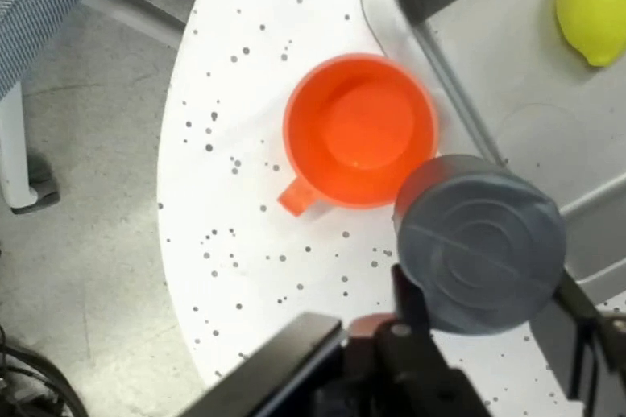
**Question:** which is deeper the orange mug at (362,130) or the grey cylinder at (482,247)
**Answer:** The orange mug.

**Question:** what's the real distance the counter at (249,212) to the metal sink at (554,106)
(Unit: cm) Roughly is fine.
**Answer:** That's roughly 17cm.

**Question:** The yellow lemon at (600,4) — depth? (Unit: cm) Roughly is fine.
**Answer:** 27cm or so.

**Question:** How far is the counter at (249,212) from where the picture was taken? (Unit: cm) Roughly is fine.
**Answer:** Somewhere near 27cm.

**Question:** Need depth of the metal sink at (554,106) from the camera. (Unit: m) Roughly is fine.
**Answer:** Estimated at 0.31m.

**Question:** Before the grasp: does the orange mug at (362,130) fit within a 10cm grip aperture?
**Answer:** Yep

